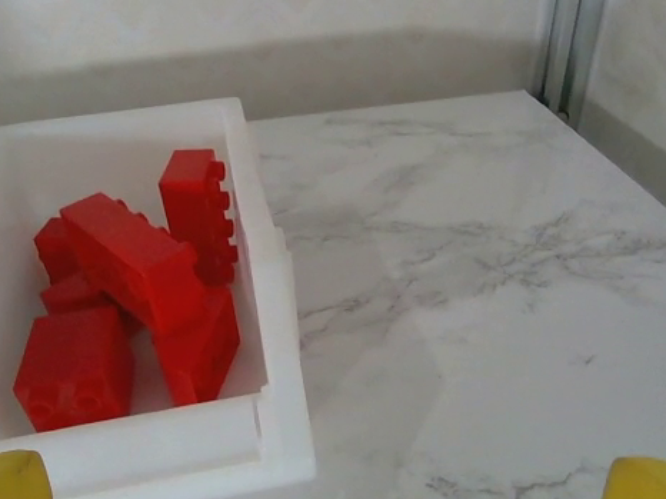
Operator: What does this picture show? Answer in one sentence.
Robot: A white open container holding several red toy building bricks sits on a white marble-patterned surface.
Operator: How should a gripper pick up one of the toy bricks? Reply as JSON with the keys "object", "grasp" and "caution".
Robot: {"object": "red toy brick", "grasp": "close the jaws on two opposite flat sides of a brick at the top of the pile", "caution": "avoid hitting the container walls or the neighbouring bricks"}
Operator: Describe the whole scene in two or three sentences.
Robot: A white open-topped container on the left holds a jumble of red toy building bricks. It rests on a white surface with grey marble veining, which is otherwise empty to the right. Pale walls stand behind, and two yellow tips show at the bottom edge of the view.
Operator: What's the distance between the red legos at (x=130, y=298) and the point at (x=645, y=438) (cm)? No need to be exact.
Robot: 20 cm
